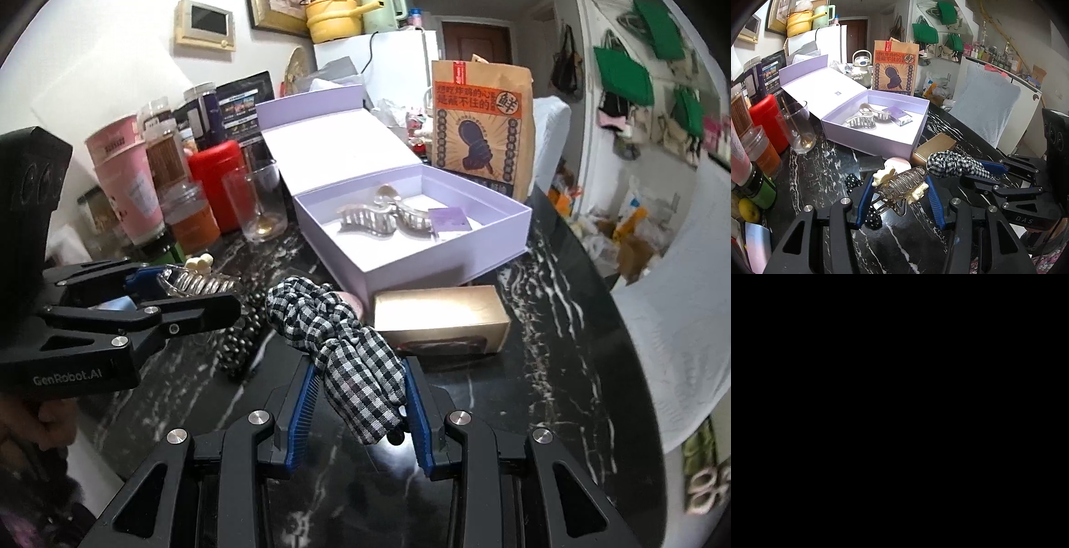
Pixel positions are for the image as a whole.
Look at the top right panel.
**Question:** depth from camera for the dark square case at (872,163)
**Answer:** About 0.214 m.

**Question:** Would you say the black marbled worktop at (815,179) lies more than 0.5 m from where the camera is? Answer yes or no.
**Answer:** No.

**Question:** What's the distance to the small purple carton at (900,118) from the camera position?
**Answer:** About 0.360 m.

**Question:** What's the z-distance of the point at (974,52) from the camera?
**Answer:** About 1.190 m.

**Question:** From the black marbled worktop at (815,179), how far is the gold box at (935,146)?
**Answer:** About 0.251 m.

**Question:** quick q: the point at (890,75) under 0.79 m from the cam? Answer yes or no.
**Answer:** Yes.

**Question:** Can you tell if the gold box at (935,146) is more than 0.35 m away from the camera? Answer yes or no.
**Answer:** No.

